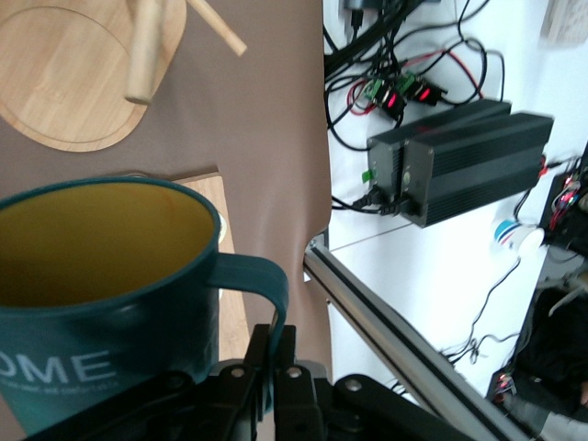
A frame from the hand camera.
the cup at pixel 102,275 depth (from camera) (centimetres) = 16
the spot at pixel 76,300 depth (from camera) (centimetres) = 16
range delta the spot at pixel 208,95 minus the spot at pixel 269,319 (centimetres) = -18
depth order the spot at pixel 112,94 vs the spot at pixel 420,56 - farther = spot at pixel 420,56
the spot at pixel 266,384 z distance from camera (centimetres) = 13
